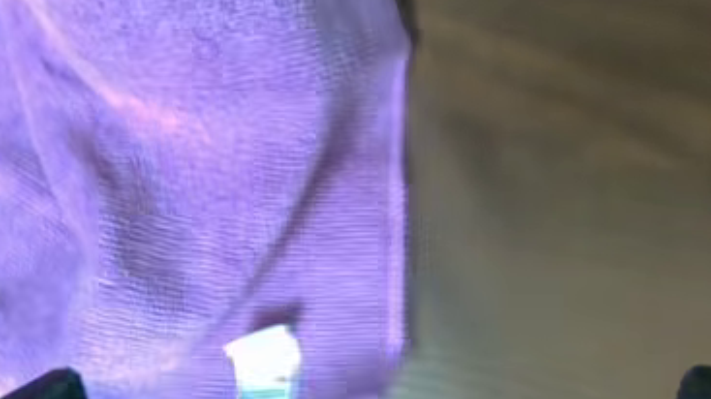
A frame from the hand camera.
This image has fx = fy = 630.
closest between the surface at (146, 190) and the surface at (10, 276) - the surface at (146, 190)
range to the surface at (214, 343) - 220 mm
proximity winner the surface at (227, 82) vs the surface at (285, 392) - the surface at (227, 82)
